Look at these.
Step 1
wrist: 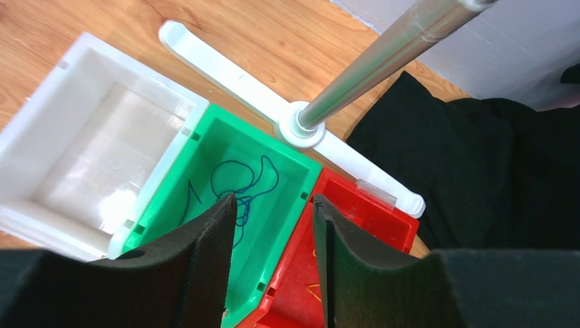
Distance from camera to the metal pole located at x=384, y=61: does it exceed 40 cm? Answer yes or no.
No.
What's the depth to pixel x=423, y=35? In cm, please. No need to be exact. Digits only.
14
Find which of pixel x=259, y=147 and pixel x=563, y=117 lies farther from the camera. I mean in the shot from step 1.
pixel x=563, y=117
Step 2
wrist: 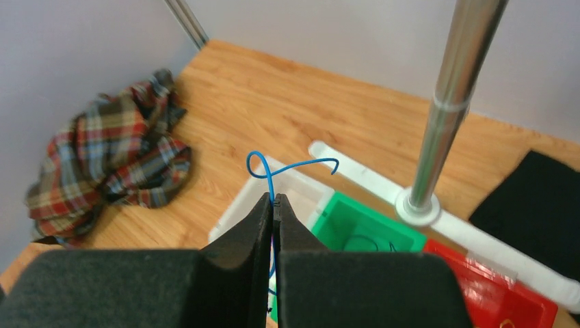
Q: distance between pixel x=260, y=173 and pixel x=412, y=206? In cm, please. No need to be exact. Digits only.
21
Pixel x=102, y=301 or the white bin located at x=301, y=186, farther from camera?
white bin located at x=301, y=186
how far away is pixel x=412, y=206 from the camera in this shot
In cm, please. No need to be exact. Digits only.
38
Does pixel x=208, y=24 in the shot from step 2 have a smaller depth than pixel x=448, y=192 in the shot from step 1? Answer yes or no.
No.
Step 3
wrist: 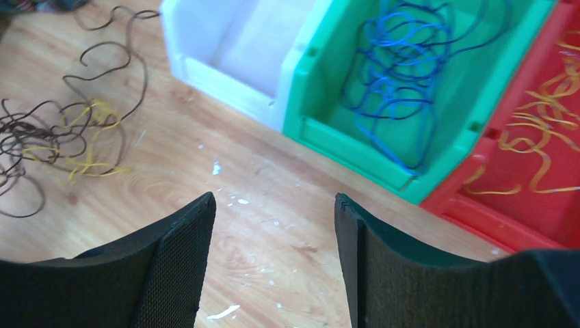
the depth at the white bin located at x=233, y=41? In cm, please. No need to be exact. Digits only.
29
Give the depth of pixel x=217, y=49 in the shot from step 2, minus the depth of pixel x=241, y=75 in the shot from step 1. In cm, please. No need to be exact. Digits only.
40
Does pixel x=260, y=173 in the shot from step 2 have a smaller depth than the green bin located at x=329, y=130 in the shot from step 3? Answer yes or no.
No.
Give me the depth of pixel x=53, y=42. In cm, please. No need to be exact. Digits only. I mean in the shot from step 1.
31
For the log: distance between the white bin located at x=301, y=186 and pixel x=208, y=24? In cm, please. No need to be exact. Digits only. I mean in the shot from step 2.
52
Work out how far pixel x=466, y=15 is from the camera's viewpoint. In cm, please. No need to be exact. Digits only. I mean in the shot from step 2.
14
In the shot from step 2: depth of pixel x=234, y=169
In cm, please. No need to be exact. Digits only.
55
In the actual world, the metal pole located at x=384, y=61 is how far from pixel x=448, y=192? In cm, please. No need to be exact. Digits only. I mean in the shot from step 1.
24
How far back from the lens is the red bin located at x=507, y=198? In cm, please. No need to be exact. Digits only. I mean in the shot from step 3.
23
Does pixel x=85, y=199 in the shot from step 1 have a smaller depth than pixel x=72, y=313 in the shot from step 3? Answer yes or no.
No.
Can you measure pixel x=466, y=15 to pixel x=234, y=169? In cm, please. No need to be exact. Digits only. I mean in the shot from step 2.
45
